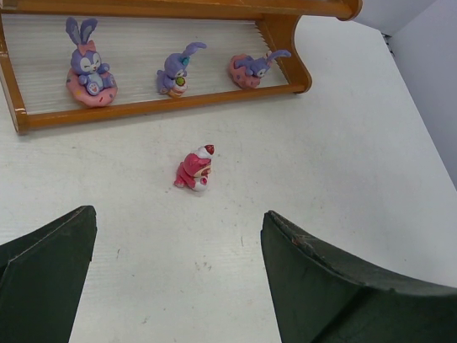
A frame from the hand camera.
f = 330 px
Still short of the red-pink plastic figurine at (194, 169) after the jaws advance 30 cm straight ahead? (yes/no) no
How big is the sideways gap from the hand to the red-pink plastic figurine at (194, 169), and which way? Should be 1.0 cm to the right.
